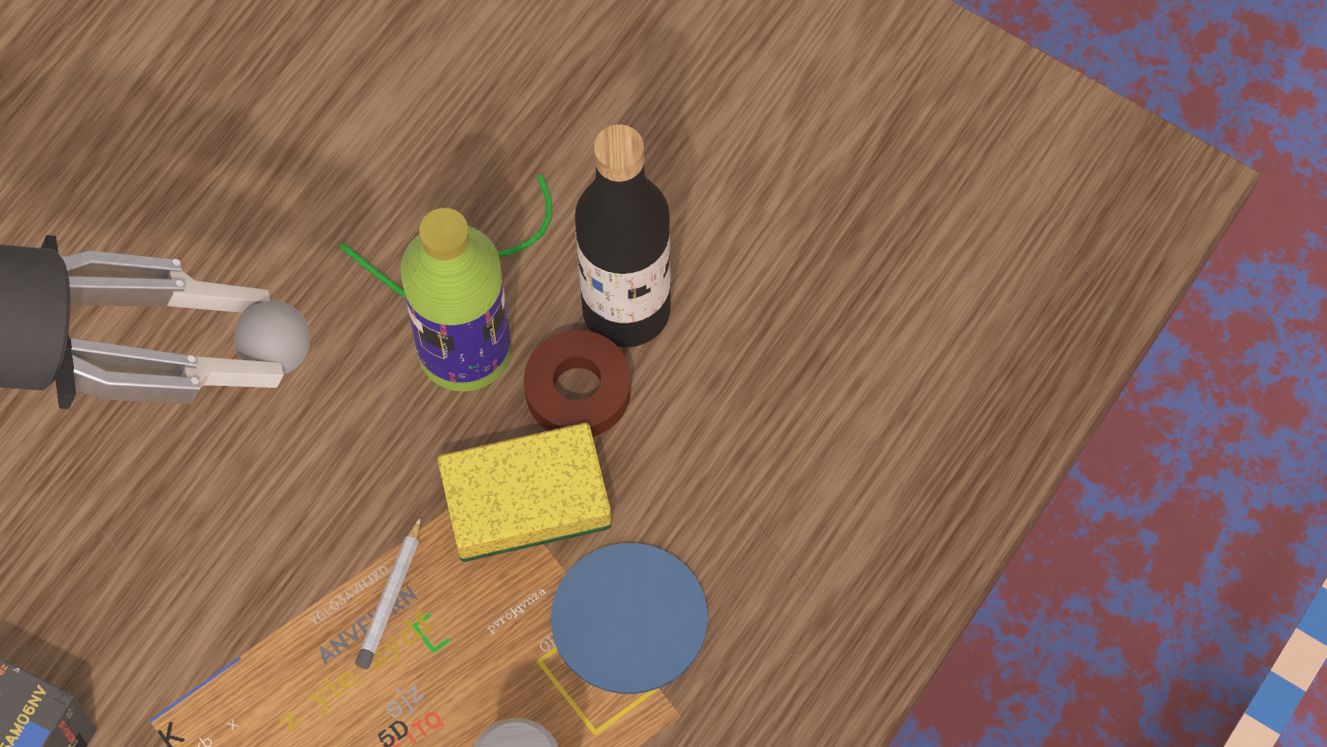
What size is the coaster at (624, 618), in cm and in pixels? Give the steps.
Actual size ≈ 10.0 cm
Edges: (551, 618), (706, 618)
Size in pixels = 706 - 551 = 155 px
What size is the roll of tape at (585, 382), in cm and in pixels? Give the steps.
Actual size ≈ 7.1 cm
Edges: (524, 375), (630, 388)
Size in pixels = √((630 - 524)² + (388 - 375)²) = 107 px
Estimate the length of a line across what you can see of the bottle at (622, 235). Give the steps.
Actual size ≈ 5.9 cm
Edges: (576, 237), (669, 233)
Size in pixels = √((669 - 576)² + (237 - 233)²) = 93 px
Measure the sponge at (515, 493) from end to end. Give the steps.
Actual size ≈ 10.1 cm
Edges: (448, 509), (601, 475)
Size in pixels = √((601 - 448)² + (509 - 475)²) = 157 px
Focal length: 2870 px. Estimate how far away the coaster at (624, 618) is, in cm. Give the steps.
Depth = focal length · actual size / size in pixels = 2870 · 10.0 / 155 = 185.2 cm
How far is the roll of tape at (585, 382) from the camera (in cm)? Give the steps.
Depth = focal length · actual size / size in pixels = 2870 · 7.1 / 107 = 190.4 cm
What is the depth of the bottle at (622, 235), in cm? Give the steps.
Depth = focal length · actual size / size in pixels = 2870 · 5.9 / 93 = 182.1 cm
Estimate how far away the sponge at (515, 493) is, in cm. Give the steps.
Depth = focal length · actual size / size in pixels = 2870 · 10.1 / 157 = 184.6 cm
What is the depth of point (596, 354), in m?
1.91
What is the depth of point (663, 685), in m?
1.84
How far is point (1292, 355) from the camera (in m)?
2.92
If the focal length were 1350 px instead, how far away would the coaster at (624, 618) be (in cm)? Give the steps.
Depth = focal length · actual size / size in pixels = 1350 · 10.0 / 155 = 87.1 cm
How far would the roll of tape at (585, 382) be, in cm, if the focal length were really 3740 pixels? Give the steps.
Depth = focal length · actual size / size in pixels = 3740 · 7.1 / 107 = 248.2 cm
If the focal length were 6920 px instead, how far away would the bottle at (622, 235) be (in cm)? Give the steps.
Depth = focal length · actual size / size in pixels = 6920 · 5.9 / 93 = 439.0 cm
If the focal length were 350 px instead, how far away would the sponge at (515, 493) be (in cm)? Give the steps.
Depth = focal length · actual size / size in pixels = 350 · 10.1 / 157 = 22.5 cm
